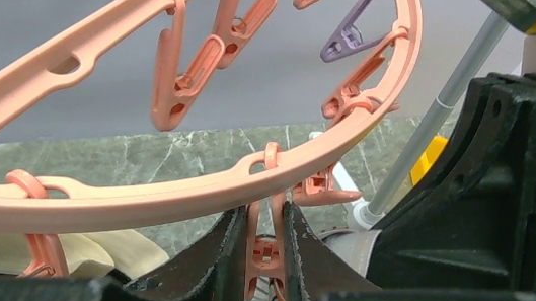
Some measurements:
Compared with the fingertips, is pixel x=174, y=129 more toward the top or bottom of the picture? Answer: top
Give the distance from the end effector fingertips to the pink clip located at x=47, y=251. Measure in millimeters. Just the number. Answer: 73
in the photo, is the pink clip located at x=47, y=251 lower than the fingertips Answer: yes
